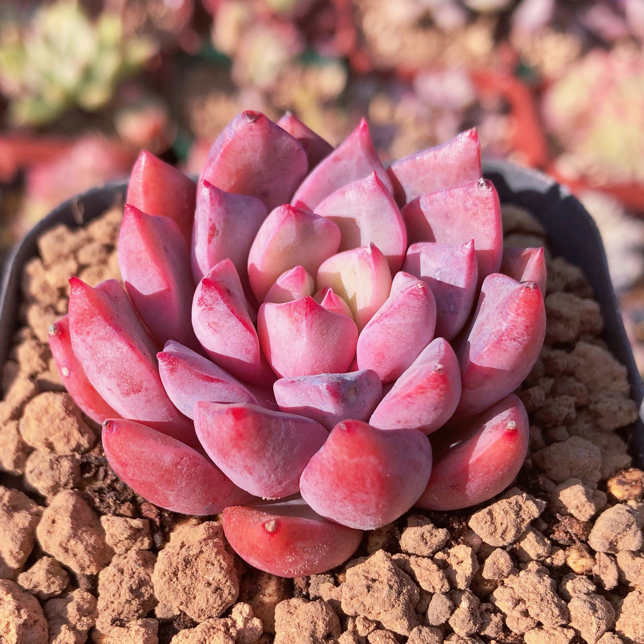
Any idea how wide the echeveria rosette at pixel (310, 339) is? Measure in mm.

Probably around 58 mm.

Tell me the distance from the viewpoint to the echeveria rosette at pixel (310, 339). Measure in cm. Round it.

The camera is 10 cm from the echeveria rosette at pixel (310, 339).

